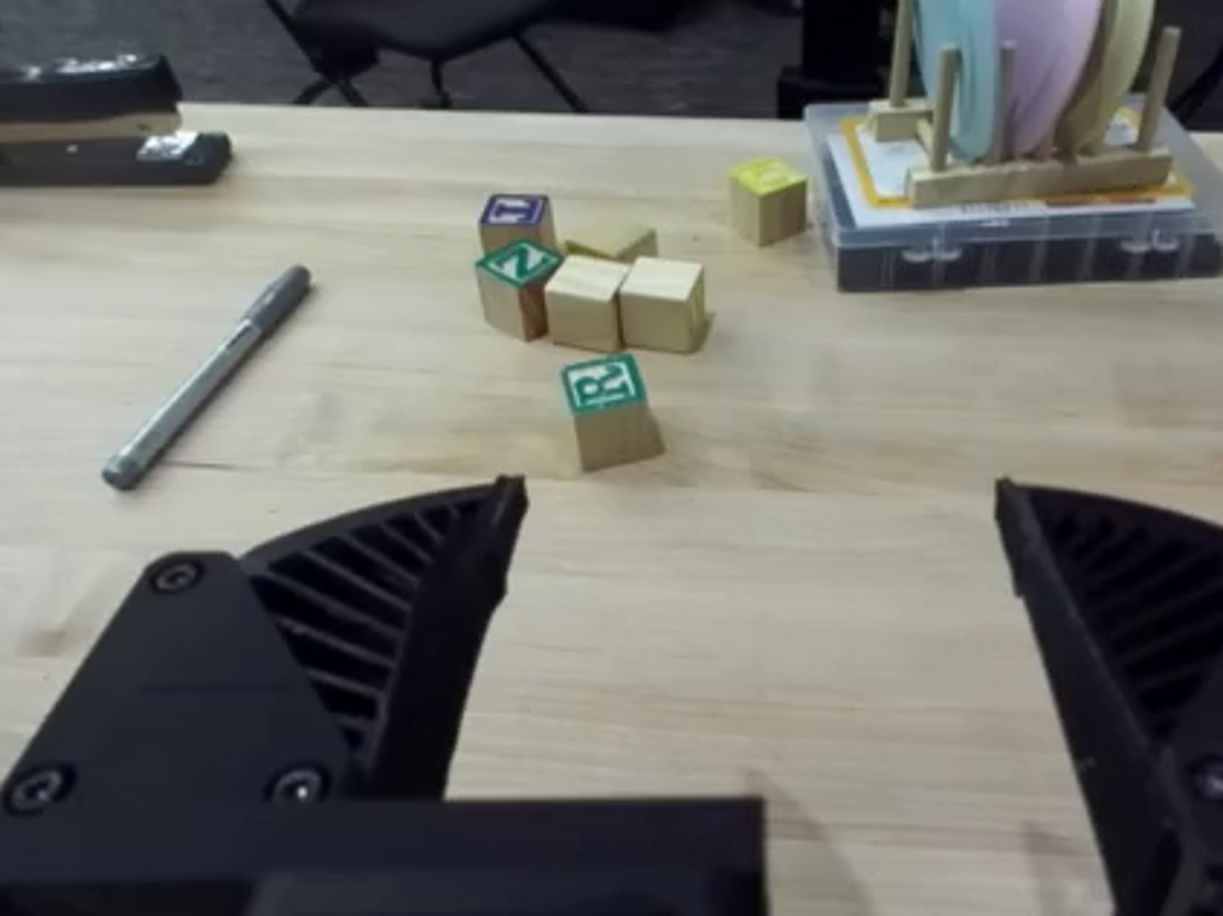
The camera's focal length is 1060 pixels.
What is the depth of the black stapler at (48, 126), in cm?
58.1
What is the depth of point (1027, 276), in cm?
50.2
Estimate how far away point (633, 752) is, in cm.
31.8
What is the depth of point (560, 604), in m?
0.360
